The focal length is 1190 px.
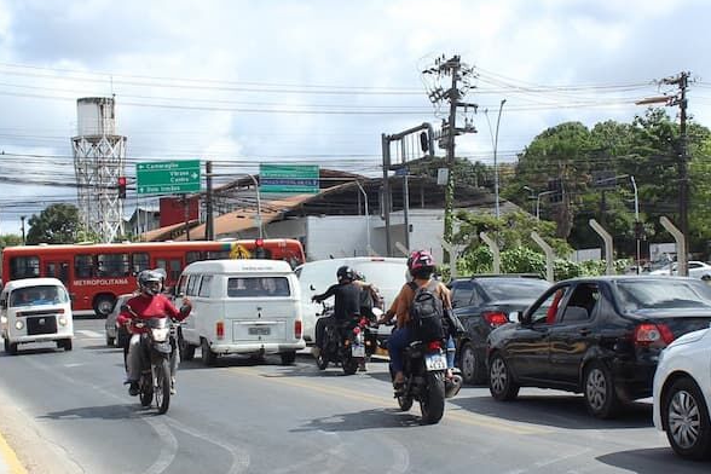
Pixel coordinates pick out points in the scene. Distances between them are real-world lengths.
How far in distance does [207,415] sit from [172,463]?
357 centimetres

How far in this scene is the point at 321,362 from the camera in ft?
70.4

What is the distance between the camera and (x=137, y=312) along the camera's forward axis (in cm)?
1474

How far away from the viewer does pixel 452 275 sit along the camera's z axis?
30.6 m

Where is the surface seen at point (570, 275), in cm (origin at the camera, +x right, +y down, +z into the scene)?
(630, 112, 3475)

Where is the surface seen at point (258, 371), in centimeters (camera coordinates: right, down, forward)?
(-178, 247, 2173)

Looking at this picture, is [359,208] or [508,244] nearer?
[508,244]

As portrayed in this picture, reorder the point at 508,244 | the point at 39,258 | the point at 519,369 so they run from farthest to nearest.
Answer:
the point at 39,258 → the point at 508,244 → the point at 519,369

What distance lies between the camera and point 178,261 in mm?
53913

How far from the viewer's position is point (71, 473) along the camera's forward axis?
1099cm

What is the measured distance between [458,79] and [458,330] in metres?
34.1

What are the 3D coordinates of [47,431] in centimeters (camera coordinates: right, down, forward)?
(-372, 235, 1436)

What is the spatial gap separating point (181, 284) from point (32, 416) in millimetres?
9688

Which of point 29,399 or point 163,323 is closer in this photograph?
point 163,323

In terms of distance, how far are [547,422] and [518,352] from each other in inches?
68.7

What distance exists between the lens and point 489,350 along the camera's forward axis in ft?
50.8

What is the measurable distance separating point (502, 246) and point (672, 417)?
1153 inches

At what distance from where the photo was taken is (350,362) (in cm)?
2031

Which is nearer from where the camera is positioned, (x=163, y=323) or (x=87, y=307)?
(x=163, y=323)

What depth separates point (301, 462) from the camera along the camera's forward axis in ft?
35.3

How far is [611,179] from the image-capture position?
76.2 metres

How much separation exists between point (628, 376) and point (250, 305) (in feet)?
38.0

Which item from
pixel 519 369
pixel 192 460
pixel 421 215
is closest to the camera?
pixel 192 460
